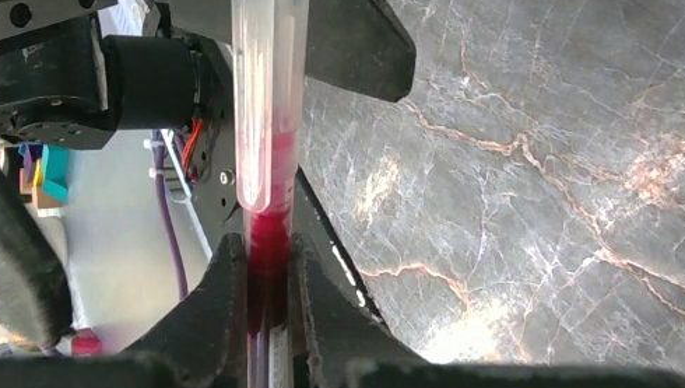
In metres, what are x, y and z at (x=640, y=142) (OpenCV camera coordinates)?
(0.090, -0.016, 0.194)

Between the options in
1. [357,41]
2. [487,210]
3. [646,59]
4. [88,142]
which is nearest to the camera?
[357,41]

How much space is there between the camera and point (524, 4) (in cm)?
22.0

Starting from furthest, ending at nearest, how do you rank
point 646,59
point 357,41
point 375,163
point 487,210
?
1. point 375,163
2. point 487,210
3. point 646,59
4. point 357,41

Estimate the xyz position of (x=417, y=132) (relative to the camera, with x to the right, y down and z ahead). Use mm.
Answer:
(31, -27, 265)

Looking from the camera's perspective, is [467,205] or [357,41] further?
[467,205]

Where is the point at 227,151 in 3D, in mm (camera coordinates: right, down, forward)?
(-75, -27, 383)

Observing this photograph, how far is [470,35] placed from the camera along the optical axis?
239 millimetres

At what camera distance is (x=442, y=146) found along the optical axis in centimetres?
25.6

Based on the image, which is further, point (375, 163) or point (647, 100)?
point (375, 163)

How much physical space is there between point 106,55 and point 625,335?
31.6 centimetres

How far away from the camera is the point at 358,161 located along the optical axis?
0.298 meters

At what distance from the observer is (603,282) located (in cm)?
20.8

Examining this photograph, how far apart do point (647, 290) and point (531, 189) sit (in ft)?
0.162

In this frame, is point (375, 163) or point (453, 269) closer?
point (453, 269)

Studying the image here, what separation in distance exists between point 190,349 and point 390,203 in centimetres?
21.1

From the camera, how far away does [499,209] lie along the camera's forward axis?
23.7cm

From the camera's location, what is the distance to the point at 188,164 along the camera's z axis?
423 mm

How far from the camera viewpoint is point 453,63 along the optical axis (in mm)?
247

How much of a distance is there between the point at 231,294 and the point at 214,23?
0.085m

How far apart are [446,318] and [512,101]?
0.094 meters

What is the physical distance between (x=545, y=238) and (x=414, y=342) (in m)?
0.085

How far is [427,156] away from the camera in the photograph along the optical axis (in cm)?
26.3
